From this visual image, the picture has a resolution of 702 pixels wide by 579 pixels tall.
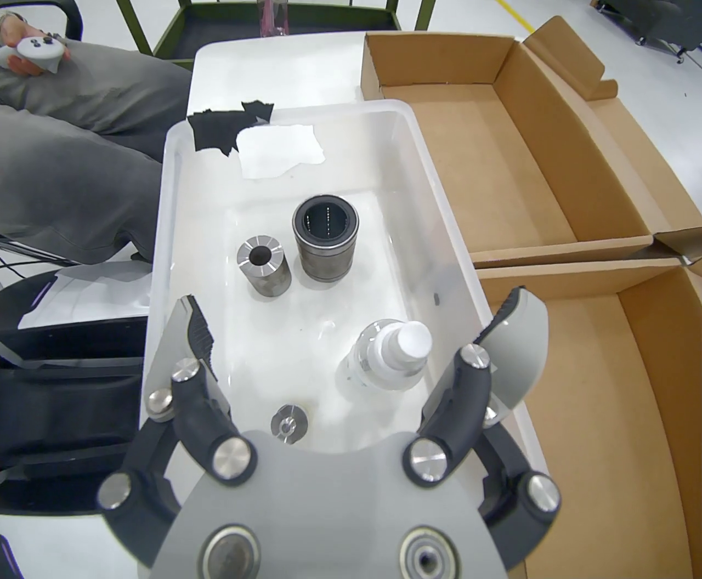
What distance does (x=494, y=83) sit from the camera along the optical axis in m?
0.372

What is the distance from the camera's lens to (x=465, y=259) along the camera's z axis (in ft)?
0.530

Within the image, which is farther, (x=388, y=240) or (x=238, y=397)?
(x=388, y=240)

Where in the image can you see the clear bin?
(445, 219)

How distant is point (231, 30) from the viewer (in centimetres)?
74.6

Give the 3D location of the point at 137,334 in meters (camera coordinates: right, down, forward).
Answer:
(-0.409, 0.107, 0.517)

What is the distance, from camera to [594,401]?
0.720 feet

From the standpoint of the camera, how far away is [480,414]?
71 mm

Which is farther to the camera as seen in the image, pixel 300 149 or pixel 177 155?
pixel 300 149

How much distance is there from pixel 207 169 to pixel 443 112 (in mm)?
317

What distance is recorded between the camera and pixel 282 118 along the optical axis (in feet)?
0.682

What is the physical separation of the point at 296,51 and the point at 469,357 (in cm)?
51.8

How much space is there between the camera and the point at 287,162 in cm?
24.8

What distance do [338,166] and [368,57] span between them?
162mm

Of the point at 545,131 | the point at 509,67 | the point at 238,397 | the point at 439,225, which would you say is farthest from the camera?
the point at 509,67

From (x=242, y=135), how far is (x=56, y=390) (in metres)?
0.603

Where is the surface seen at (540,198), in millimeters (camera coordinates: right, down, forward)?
(239, -99, 299)

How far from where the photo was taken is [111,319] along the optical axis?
468mm
